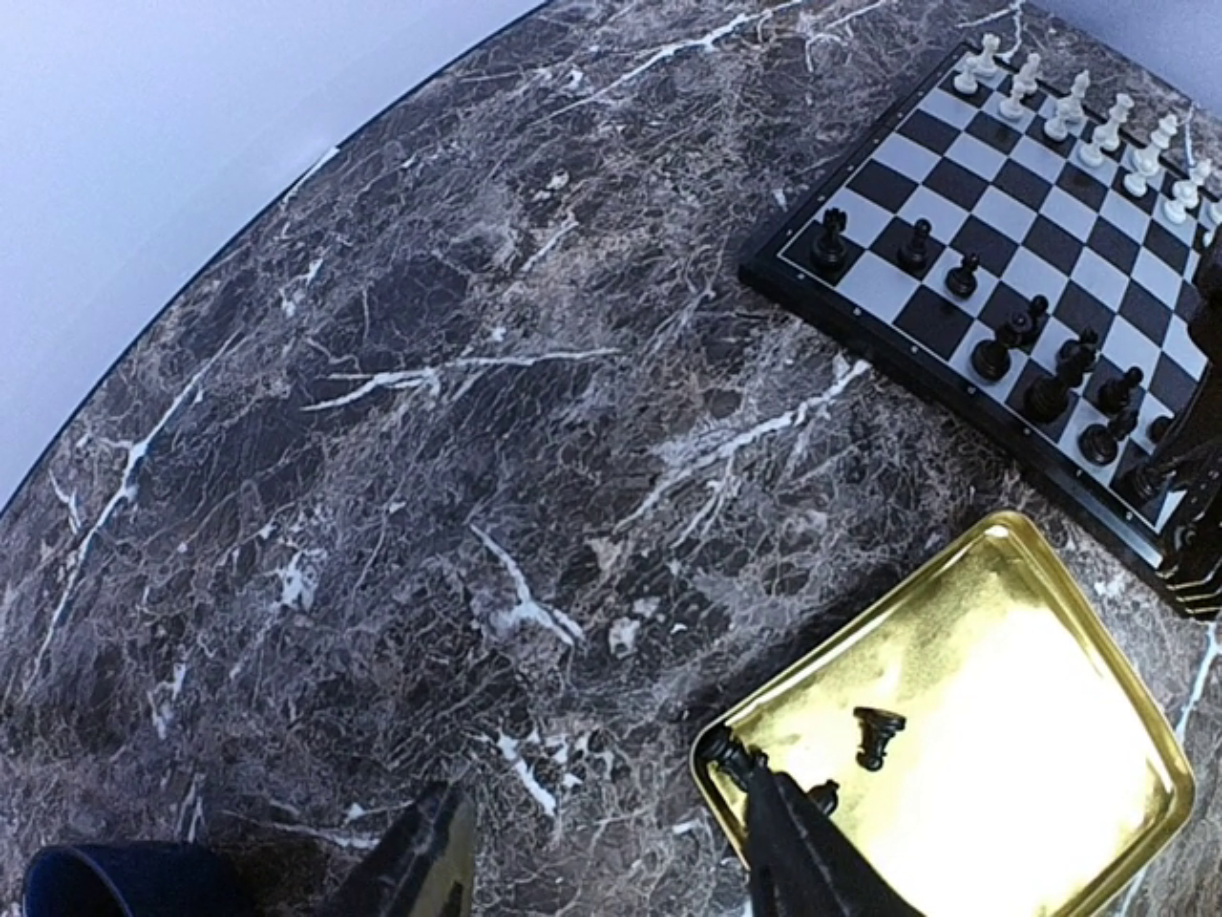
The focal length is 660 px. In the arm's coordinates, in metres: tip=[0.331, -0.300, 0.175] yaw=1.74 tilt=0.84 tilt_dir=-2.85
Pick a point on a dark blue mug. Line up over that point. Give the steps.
Dark blue mug: at (142, 877)
Going straight down, the gripper lands at: (665, 763)
Gap right in the picture ≈ -0.204 m
Gap up in the picture ≈ -0.066 m
Picture right, in the arm's axes = (cos(yaw), sin(yaw)) = (cos(1.74), sin(1.74)) = (-0.168, 0.986)
Picture up, in the arm's axes = (-sin(yaw), cos(yaw)) = (-0.986, -0.168)
Move = gap right · picture right + gap up · picture up = -0.204 · (-0.168, 0.986) + (-0.066) · (-0.986, -0.168) = (0.099, -0.190) m
New position = tip + move = (0.331, -0.300) + (0.099, -0.190) = (0.430, -0.490) m
Length of the move = √(0.099² + (-0.190)²) = 0.214 m
Lined up already (within 0.02 m)? 0.214 ≥ 0.02, so no
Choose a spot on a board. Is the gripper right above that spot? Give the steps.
Board: at (1054, 228)
Going straight down, the gripper lands at: (665, 763)
Gap right in the picture ≈ 0.231 m
Gap up in the picture ≈ 0.236 m
Picture right, in the arm's axes = (cos(yaw), sin(yaw)) = (cos(1.74), sin(1.74)) = (-0.168, 0.986)
Picture up, in the arm's axes = (-sin(yaw), cos(yaw)) = (-0.986, -0.168)
Move = gap right · picture right + gap up · picture up = 0.231 · (-0.168, 0.986) + 0.236 · (-0.986, -0.168) = (-0.272, 0.188) m
New position = tip + move = (0.331, -0.300) + (-0.272, 0.188) = (0.059, -0.112) m
Length of the move = √((-0.272)² + 0.188²) = 0.331 m
Lined up (within 0.02 m)? 0.331 ≥ 0.02, so no
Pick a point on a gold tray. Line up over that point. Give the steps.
Gold tray: at (1033, 784)
Going straight down, the gripper lands at: (665, 763)
Gap right in the picture ≈ 0.153 m
Gap up in the picture ≈ -0.028 m
Picture right, in the arm's axes = (cos(yaw), sin(yaw)) = (cos(1.74), sin(1.74)) = (-0.168, 0.986)
Picture up, in the arm's axes = (-sin(yaw), cos(yaw)) = (-0.986, -0.168)
Move = gap right · picture right + gap up · picture up = 0.153 · (-0.168, 0.986) + (-0.028) · (-0.986, -0.168) = (0.002, 0.156) m
New position = tip + move = (0.331, -0.300) + (0.002, 0.156) = (0.333, -0.144) m
Length of the move = √(0.002² + 0.156²) = 0.156 m
Lined up already (within 0.02 m)? 0.156 ≥ 0.02, so no
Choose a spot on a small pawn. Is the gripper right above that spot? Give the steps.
Small pawn: at (1114, 396)
Going straight down, the gripper lands at: (665, 763)
Gap right in the picture ≈ 0.221 m
Gap up in the picture ≈ 0.133 m
Picture right, in the arm's axes = (cos(yaw), sin(yaw)) = (cos(1.74), sin(1.74)) = (-0.168, 0.986)
Picture up, in the arm's axes = (-sin(yaw), cos(yaw)) = (-0.986, -0.168)
Move = gap right · picture right + gap up · picture up = 0.221 · (-0.168, 0.986) + 0.133 · (-0.986, -0.168) = (-0.168, 0.196) m
New position = tip + move = (0.331, -0.300) + (-0.168, 0.196) = (0.163, -0.104) m
Length of the move = √((-0.168)² + 0.196²) = 0.258 m
Lined up (within 0.02 m)? 0.258 ≥ 0.02, so no
